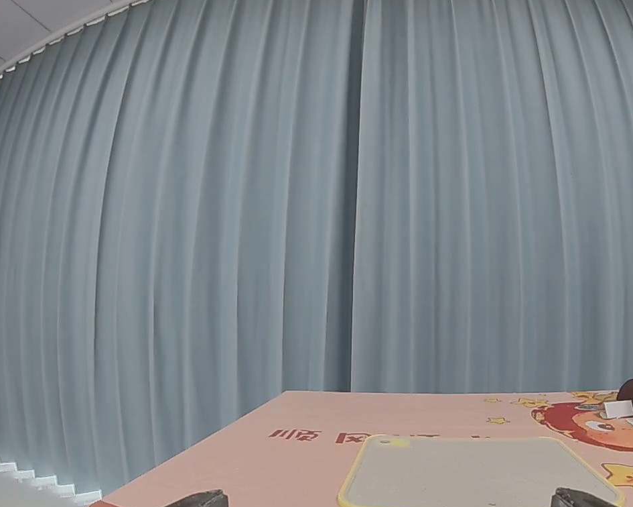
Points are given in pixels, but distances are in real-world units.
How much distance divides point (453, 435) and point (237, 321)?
1081mm

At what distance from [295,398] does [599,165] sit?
1.45 metres

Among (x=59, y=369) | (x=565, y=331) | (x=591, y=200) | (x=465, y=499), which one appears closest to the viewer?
(x=465, y=499)

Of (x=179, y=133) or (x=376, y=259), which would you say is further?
(x=179, y=133)

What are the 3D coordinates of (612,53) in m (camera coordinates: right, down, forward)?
(1.332, -1.053, 1.218)

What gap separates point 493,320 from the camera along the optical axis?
3.703 ft

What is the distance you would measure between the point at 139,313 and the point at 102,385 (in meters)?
0.41

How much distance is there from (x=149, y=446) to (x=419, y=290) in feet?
4.45

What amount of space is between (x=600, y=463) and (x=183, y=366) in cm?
144.1

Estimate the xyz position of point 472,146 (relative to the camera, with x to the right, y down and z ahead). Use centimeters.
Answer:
(59.8, -44.4, 129.0)

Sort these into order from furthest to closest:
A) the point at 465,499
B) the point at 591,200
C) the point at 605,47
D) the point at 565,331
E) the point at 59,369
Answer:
the point at 59,369 → the point at 605,47 → the point at 591,200 → the point at 565,331 → the point at 465,499

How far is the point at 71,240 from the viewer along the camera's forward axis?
1.66 m

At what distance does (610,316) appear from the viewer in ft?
3.31

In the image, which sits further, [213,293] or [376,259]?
[213,293]

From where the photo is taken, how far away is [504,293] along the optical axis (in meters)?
1.14

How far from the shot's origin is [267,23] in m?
1.62

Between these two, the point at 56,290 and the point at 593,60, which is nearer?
the point at 593,60

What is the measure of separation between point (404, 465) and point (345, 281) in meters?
0.97

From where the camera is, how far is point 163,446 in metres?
1.33

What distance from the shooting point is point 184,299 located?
1.43 meters

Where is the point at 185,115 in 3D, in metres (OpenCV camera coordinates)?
(-0.630, -0.669, 1.642)

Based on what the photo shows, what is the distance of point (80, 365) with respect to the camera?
1512mm

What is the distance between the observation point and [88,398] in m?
1.48
